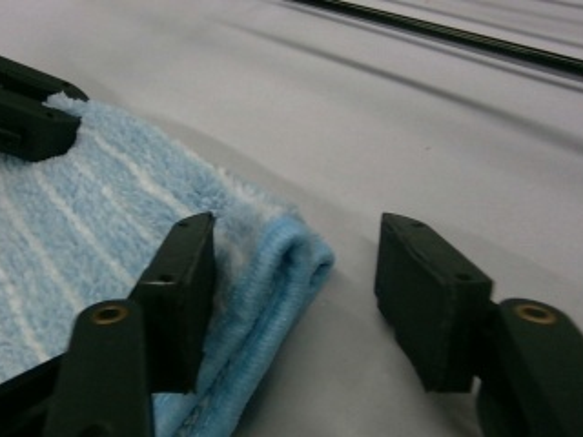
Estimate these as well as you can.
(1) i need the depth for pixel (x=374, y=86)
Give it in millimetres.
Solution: Around 150 mm.
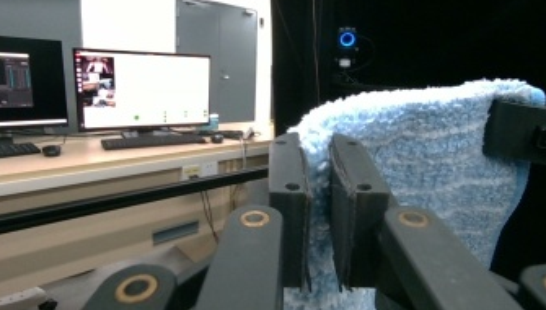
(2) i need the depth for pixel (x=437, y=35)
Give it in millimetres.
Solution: Around 1175 mm.
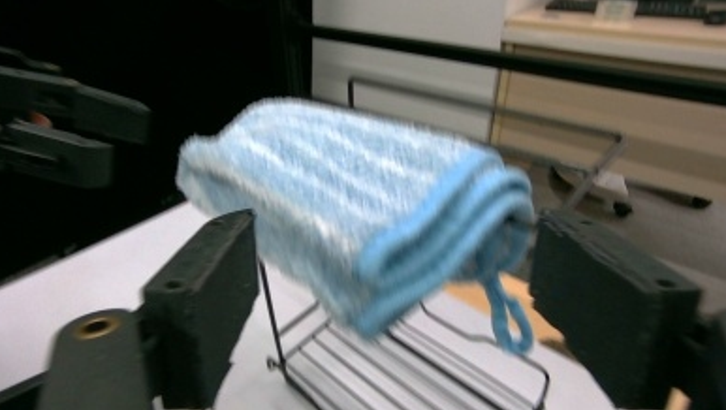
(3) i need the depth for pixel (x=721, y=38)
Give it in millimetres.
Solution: Around 1004 mm.
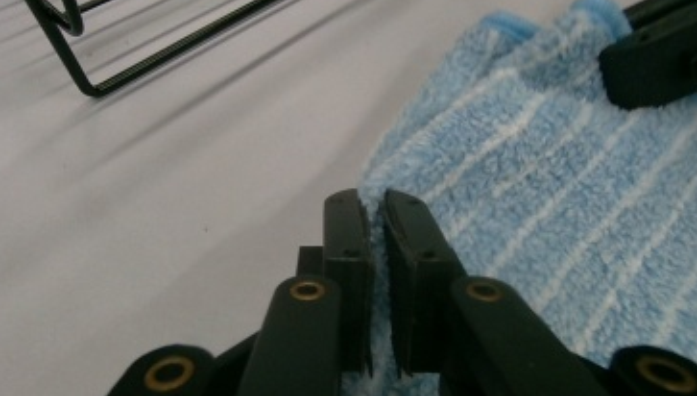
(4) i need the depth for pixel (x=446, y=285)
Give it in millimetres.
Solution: Around 76 mm.
